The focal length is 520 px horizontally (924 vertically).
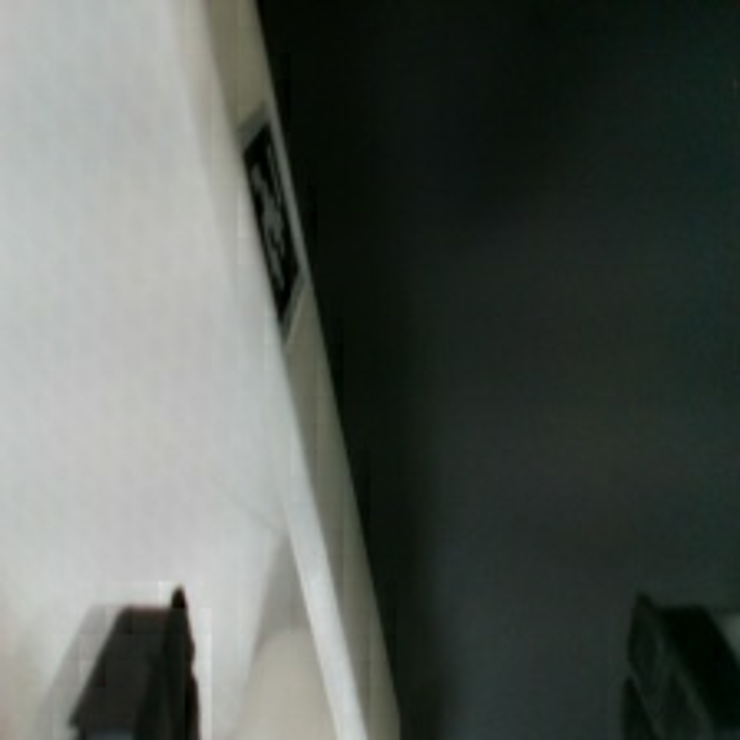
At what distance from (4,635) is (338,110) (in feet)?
0.456

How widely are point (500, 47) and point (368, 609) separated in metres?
0.086

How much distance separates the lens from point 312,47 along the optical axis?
0.381 feet

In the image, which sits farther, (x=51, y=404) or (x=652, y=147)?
(x=51, y=404)

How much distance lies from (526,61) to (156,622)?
9.6 cm

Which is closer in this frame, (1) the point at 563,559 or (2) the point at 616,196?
(2) the point at 616,196

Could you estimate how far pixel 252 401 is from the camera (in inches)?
5.34

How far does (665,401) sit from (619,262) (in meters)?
0.026

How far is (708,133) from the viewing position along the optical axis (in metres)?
0.117

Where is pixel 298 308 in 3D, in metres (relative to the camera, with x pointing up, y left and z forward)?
(0.007, 0.017, 0.117)

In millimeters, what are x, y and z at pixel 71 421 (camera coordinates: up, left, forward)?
(-9, 81, 139)

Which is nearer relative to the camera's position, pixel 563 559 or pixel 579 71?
pixel 579 71

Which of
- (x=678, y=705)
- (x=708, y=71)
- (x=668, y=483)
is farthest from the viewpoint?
(x=668, y=483)

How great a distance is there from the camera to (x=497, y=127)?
11.9cm

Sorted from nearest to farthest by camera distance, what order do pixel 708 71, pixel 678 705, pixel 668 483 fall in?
pixel 678 705 < pixel 708 71 < pixel 668 483

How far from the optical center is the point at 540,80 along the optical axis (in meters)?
0.116

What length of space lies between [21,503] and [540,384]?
0.143 m

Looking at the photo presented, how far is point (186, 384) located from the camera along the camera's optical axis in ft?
0.444

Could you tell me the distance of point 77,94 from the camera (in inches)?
4.64

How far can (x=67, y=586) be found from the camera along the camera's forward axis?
0.153m

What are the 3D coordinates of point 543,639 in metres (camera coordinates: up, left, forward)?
(-0.045, -0.049, 0.151)

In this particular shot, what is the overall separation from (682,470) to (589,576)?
0.093ft

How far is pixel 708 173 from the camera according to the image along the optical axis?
119mm
